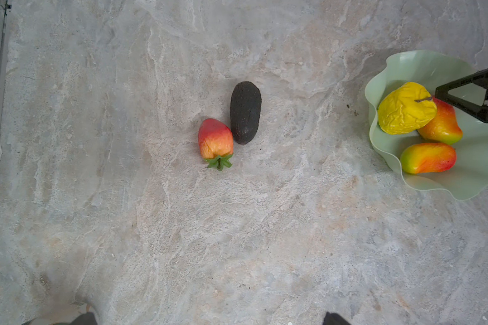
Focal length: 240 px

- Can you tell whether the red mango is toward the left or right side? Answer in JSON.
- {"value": "right"}
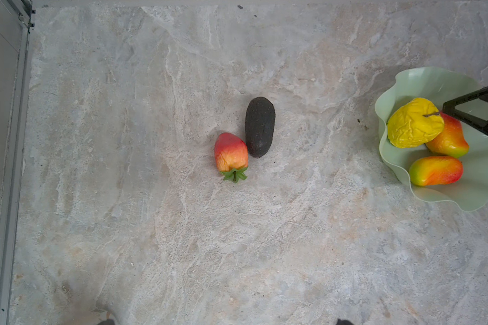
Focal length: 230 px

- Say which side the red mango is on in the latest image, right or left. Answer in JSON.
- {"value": "right"}
